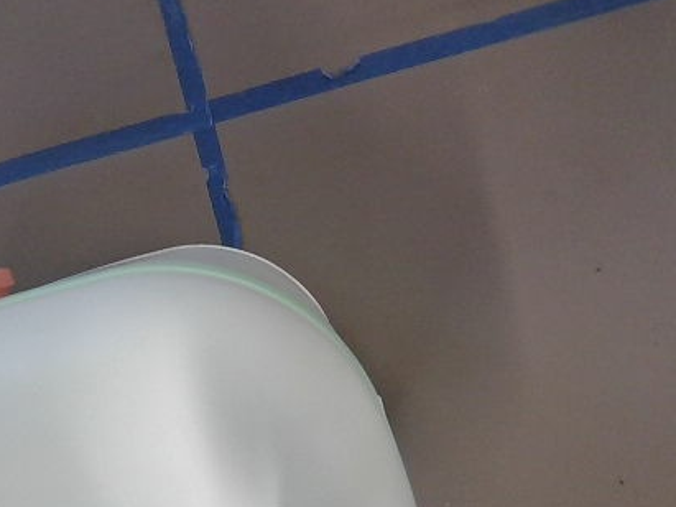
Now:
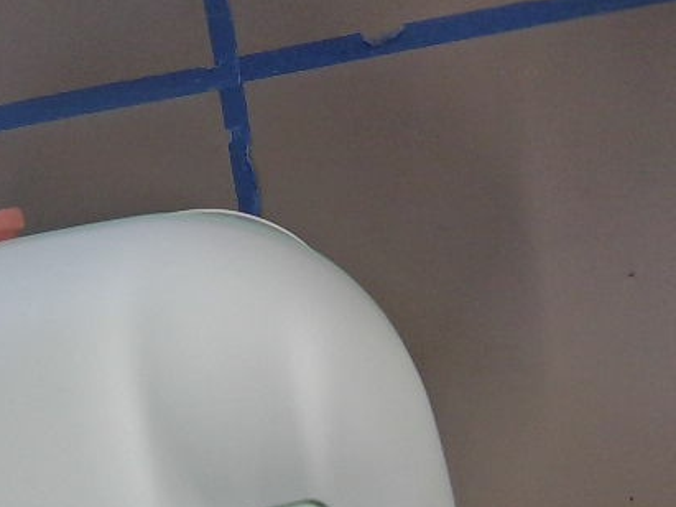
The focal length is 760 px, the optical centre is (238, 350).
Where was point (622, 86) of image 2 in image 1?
[572, 95]
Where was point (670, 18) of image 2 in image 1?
[611, 28]
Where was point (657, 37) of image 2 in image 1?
[600, 46]
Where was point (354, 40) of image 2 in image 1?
[314, 75]
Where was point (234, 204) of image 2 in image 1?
[216, 238]
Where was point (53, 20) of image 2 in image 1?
[35, 82]
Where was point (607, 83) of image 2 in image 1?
[557, 93]
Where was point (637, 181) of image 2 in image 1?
[595, 183]
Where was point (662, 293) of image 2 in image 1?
[629, 286]
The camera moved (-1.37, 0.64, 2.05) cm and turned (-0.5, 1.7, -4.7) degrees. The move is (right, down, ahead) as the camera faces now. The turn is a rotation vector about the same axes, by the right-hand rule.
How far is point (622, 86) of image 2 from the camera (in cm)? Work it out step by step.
Match in image 1: (572, 95)
Lens distortion: small
With the camera's turn undone = (572, 95) rotated by (0.5, -1.7, 4.7) degrees = (566, 118)
Parallax in x = 566 − 622 = -56 px
Pixels from centre = 566 − 238 = 328 px
Depth = (focal length × move right − pixels from centre × move ahead) ÷ parallax = (760 × (-1.37) − 328 × 2.05) ÷ (-56) = (-1041.2 − 672.4) ÷ (-56) = -1713.6 ÷ (-56) = 30.6 cm
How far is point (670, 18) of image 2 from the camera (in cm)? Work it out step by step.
Match in image 1: (611, 28)
Lens distortion: small
With the camera's turn undone = (611, 28) rotated by (0.5, -1.7, 4.7) degrees = (610, 55)
Parallax in x = 610 − 670 = -60 px
Pixels from centre = 610 − 238 = 372 px
Depth = (focal length × move right − pixels from centre × move ahead) ÷ parallax = (760 × (-1.37) − 372 × 2.05) ÷ (-60) = (-1041.2 − 762.6) ÷ (-60) = -1803.8 ÷ (-60) = 30.1 cm
